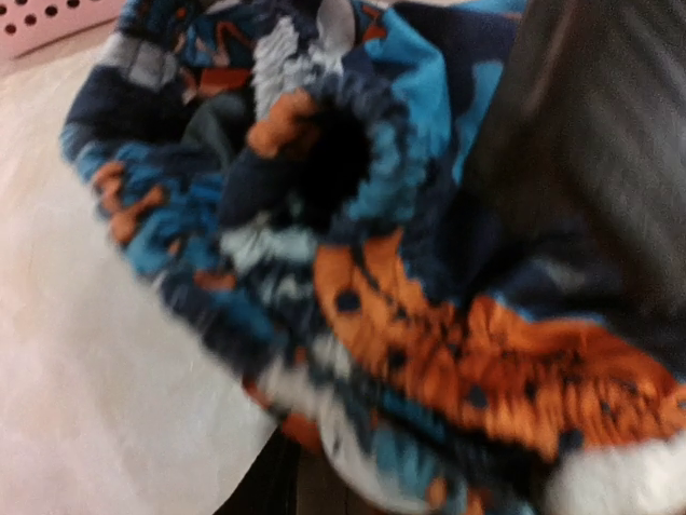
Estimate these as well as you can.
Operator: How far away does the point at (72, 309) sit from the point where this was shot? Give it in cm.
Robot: 10.1 cm
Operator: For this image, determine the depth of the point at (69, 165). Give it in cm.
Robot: 12.1 cm
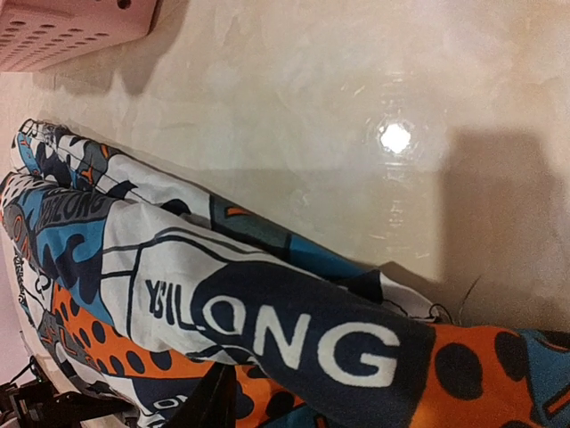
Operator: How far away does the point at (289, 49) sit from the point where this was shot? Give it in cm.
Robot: 9.8 cm
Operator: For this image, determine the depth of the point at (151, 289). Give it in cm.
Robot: 9.3 cm
